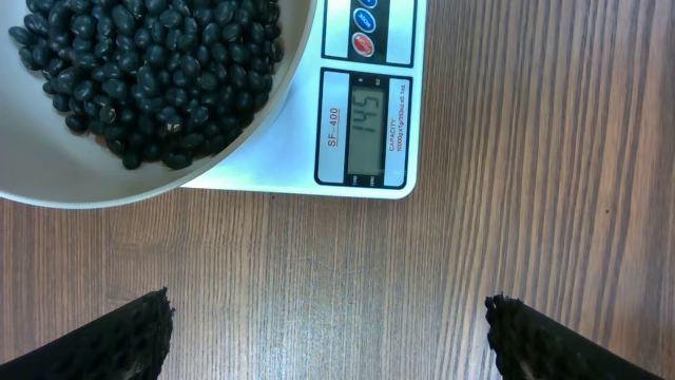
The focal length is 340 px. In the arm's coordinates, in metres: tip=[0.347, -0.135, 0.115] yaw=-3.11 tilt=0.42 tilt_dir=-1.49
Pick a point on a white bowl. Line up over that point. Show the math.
White bowl: at (61, 173)
Spot straight below the gripper: (340, 237)
Gap right in the picture ≈ -0.119 m
Gap up in the picture ≈ 0.038 m
Picture right, in the arm's axes = (cos(yaw), sin(yaw)) = (cos(-3.11), sin(-3.11)) = (-1.000, -0.032)
Picture up, in the arm's axes = (-sin(yaw), cos(yaw)) = (0.032, -1.000)
Move = gap right × picture right + gap up × picture up = -0.119 × (-1.000, -0.032) + 0.038 × (0.032, -1.000) = (0.120, -0.034) m
Goal = tip + move = (0.347, -0.135) + (0.120, -0.034) = (0.467, -0.169) m
Distance to move = √(0.120² + (-0.034)²) = 0.125 m
Lined up before the move (within 0.02 m)? 0.125 ≥ 0.02, so no
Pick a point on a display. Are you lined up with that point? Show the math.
Display: at (366, 133)
Spot straight below the gripper: (340, 237)
Gap right in the picture ≈ 0.015 m
Gap up in the picture ≈ 0.064 m
Picture right, in the arm's axes = (cos(yaw), sin(yaw)) = (cos(-3.11), sin(-3.11)) = (-1.000, -0.032)
Picture up, in the arm's axes = (-sin(yaw), cos(yaw)) = (0.032, -1.000)
Move = gap right × picture right + gap up × picture up = 0.015 × (-1.000, -0.032) + 0.064 × (0.032, -1.000) = (-0.013, -0.064) m
Goal = tip + move = (0.347, -0.135) + (-0.013, -0.064) = (0.334, -0.199) m
Distance to move = √((-0.013)² + (-0.064)²) = 0.065 m
Lined up (within 0.02 m)? 0.065 ≥ 0.02, so no
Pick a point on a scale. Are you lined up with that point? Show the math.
Scale: at (335, 149)
Spot straight below the gripper: (340, 237)
Gap right in the picture ≈ -0.003 m
Gap up in the picture ≈ 0.054 m
Picture right, in the arm's axes = (cos(yaw), sin(yaw)) = (cos(-3.11), sin(-3.11)) = (-1.000, -0.032)
Picture up, in the arm's axes = (-sin(yaw), cos(yaw)) = (0.032, -1.000)
Move = gap right × picture right + gap up × picture up = -0.003 × (-1.000, -0.032) + 0.054 × (0.032, -1.000) = (0.005, -0.054) m
Goal = tip + move = (0.347, -0.135) + (0.005, -0.054) = (0.352, -0.189) m
Distance to move = √(0.005² + (-0.054)²) = 0.054 m
Lined up (within 0.02 m)? 0.054 ≥ 0.02, so no
